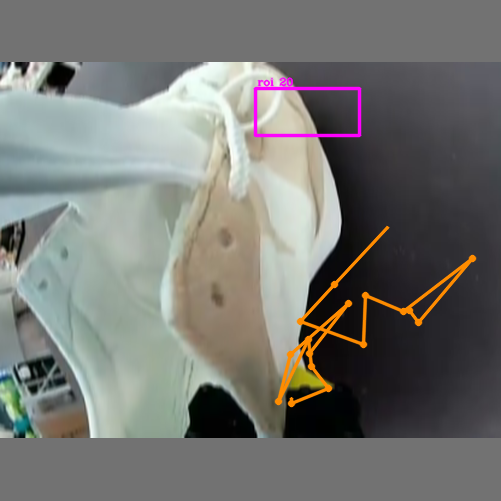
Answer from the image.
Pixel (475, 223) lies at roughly 123 mm from the camera.
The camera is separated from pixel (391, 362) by 146 mm.
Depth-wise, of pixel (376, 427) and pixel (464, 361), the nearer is pixel (464, 361).
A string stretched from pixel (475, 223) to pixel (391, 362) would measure 118 mm.
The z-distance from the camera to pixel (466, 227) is 126 mm.
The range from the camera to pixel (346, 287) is 163 mm.
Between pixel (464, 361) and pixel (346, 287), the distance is 110 mm.
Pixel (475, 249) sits 123 mm from the camera.
